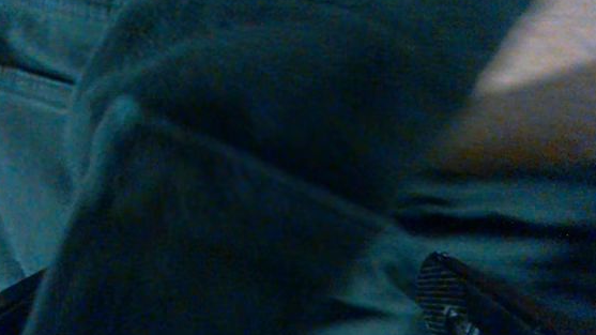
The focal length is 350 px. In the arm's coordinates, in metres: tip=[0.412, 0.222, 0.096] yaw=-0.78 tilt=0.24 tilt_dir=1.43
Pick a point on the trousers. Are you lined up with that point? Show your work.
Trousers: pixel (239, 113)
Going straight down, the gripper lands at: (284, 169)
Gap right in the image ≈ -0.025 m
Gap up in the image ≈ 0.029 m
Image right, in the arm's axes = (cos(yaw), sin(yaw)) = (cos(-0.78), sin(-0.78)) = (0.711, -0.703)
Image up, in the arm's axes = (-sin(yaw), cos(yaw)) = (0.703, 0.711)
Move = gap right × image right + gap up × image up = -0.025 × (0.711, -0.703) + 0.029 × (0.703, 0.711) = (0.003, 0.038) m
Target = tip + move = (0.412, 0.222) + (0.003, 0.038) = (0.415, 0.260) m
Distance to move = √(0.003² + 0.038²) = 0.038 m
Lined up (within 0.02 m)? 0.038 ≥ 0.02, so no
